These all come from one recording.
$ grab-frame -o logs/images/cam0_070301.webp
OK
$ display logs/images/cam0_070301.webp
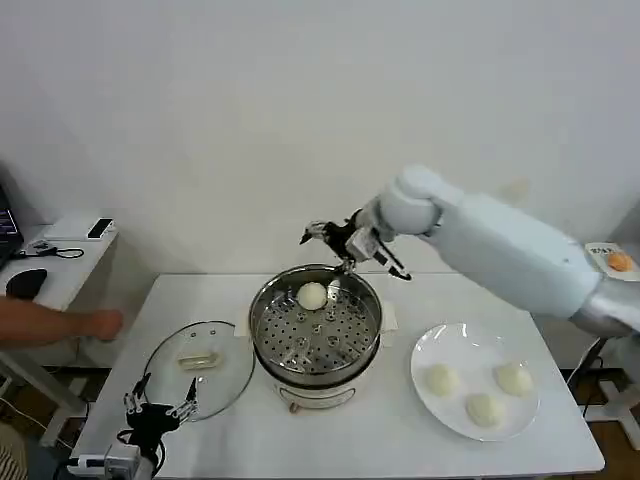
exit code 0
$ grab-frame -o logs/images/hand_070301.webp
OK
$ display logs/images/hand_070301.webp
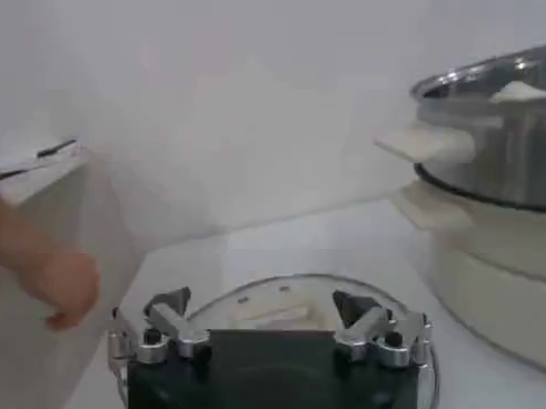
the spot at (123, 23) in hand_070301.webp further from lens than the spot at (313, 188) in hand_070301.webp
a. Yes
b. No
b.
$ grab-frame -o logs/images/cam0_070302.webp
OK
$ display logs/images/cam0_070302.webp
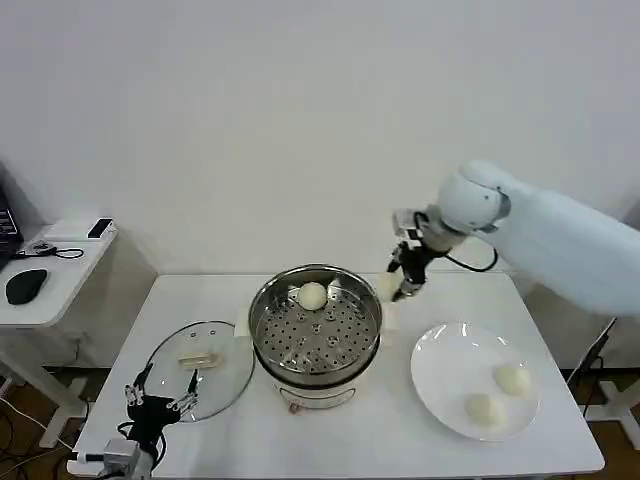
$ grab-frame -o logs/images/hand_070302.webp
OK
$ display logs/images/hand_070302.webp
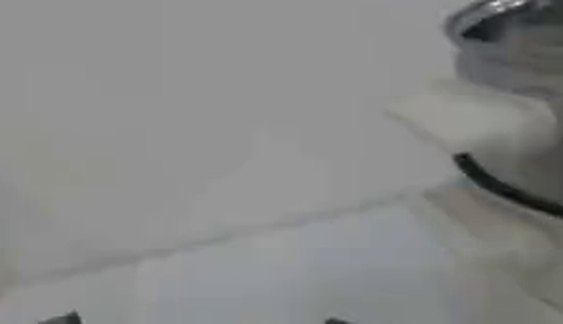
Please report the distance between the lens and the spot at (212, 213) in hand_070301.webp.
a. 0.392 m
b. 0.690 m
b.
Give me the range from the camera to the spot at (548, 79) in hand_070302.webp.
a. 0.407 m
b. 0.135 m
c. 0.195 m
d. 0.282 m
d.
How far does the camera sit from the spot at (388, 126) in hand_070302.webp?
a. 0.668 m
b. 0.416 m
a.
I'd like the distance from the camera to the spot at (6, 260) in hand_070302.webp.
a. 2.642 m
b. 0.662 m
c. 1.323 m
b.
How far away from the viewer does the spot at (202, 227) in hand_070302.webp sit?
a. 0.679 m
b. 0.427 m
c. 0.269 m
a.
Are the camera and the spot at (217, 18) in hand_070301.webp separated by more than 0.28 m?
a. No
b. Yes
b.
